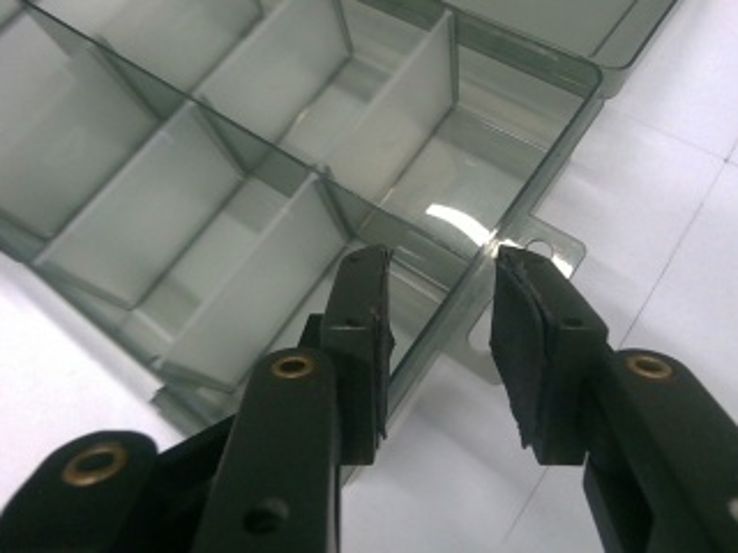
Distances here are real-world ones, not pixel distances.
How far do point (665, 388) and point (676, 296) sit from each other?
102 millimetres

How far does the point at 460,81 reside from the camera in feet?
0.596

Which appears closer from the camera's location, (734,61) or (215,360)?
(215,360)

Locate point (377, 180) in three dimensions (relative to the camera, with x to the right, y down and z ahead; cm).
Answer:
(0.3, -3.1, 16.3)

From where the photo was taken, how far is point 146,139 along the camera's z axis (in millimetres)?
201

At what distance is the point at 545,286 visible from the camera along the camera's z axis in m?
0.077

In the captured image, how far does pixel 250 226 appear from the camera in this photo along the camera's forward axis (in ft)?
0.586

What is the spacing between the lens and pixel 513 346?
0.081 meters

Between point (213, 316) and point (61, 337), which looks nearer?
point (213, 316)

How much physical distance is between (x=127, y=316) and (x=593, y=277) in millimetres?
153

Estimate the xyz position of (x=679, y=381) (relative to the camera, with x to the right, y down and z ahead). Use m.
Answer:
(0.039, 0.013, 0.060)

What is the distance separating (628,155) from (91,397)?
19.5 centimetres

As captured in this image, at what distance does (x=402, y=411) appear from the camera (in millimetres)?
148

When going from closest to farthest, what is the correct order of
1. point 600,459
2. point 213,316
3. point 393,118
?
point 600,459, point 213,316, point 393,118

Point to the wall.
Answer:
(457, 335)

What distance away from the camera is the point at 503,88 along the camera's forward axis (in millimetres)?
178

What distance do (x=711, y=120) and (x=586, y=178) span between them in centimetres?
4.8

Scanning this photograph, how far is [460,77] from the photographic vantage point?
182 millimetres
